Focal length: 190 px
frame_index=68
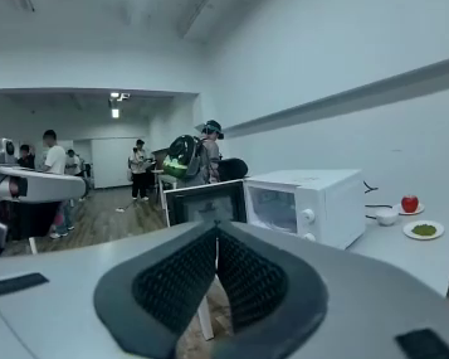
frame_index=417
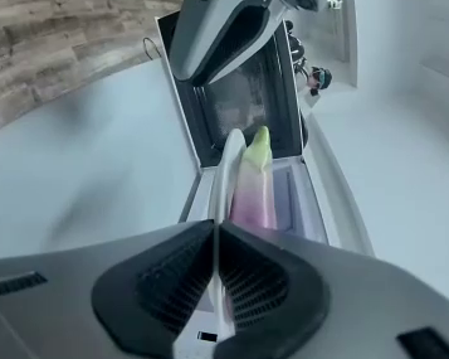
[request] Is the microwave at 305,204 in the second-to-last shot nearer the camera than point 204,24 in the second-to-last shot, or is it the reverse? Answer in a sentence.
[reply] Between the microwave at 305,204 in the second-to-last shot and point 204,24 in the second-to-last shot, the one closer to the camera is the microwave at 305,204 in the second-to-last shot.
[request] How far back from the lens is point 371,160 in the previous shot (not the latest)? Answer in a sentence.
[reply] Looking through the camera, point 371,160 in the previous shot (not the latest) is about 1.31m away.
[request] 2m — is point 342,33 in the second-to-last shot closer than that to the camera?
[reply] Yes.
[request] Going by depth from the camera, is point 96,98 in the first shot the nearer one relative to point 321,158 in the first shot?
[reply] No.
